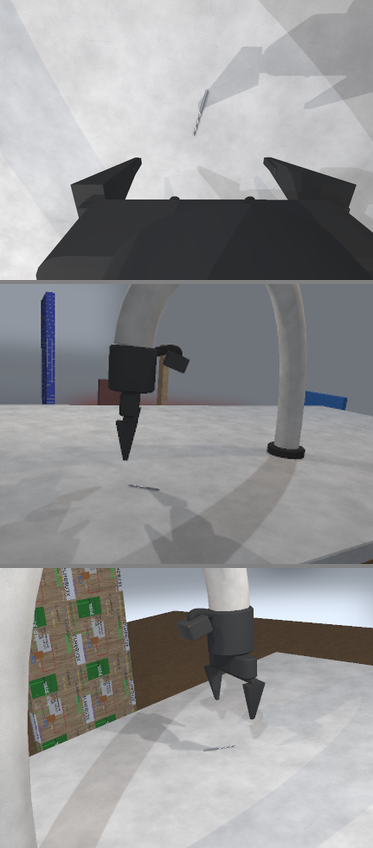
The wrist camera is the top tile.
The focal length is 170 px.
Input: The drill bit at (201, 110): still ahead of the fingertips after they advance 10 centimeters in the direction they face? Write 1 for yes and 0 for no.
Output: 0
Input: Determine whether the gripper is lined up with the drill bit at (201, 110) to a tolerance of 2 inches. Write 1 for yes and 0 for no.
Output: 1
